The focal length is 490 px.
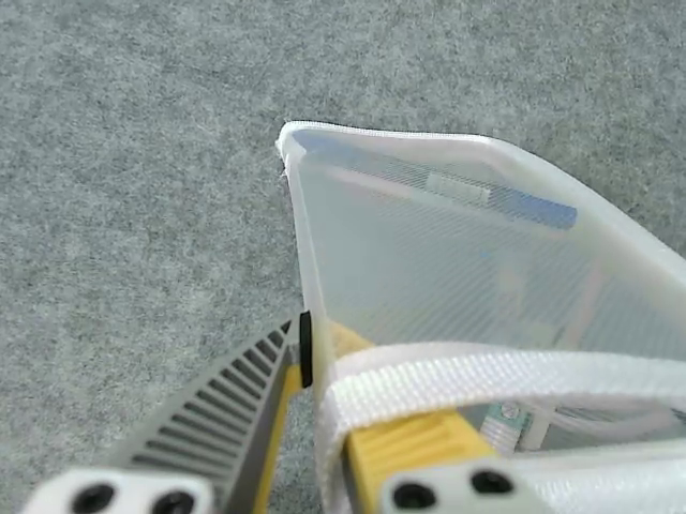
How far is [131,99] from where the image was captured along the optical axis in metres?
0.267

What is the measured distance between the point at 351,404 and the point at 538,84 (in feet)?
0.940

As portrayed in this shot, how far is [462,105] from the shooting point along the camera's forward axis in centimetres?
28.9

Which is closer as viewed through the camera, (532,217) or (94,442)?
(532,217)

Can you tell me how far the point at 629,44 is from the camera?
30.4 centimetres

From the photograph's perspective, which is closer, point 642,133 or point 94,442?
point 94,442

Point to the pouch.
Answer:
[449, 280]

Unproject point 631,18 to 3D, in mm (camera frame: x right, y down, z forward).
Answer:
(187, -147, 305)

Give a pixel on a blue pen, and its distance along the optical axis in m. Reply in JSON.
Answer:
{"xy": [504, 199], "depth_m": 0.208}

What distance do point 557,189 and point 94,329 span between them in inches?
9.53

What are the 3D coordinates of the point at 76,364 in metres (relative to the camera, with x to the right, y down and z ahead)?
(-0.136, 0.059, 0.259)

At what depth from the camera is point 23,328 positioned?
0.256m

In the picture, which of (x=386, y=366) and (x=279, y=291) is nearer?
(x=386, y=366)

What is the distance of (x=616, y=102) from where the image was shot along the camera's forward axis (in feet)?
0.989

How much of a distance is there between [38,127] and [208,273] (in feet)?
0.388

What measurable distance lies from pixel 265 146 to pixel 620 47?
9.00 inches

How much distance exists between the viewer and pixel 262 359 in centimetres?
7.7

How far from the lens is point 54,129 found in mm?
261

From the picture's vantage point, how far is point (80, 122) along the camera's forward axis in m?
0.263
